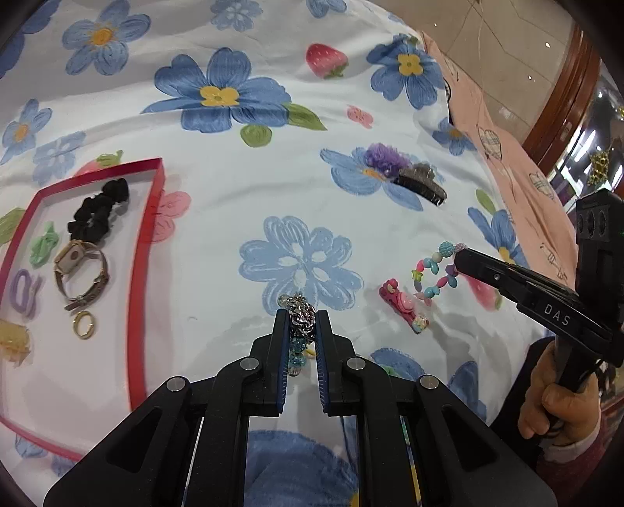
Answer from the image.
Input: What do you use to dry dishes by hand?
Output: A tea towel
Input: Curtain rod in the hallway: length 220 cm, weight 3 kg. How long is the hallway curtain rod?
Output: 220 cm
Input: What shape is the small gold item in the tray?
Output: A ring
Input: Compare point x=210, y=294 with point x=174, y=73: which one is closer to the camera?
Output: point x=210, y=294
Input: Need the farther of point x=303, y=306 and the red tray at x=146, y=249 from the camera.
Output: the red tray at x=146, y=249
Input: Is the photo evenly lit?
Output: Fairly evenly, though the gripper and the hand's side are darker.
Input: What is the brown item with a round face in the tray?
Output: A wristwatch
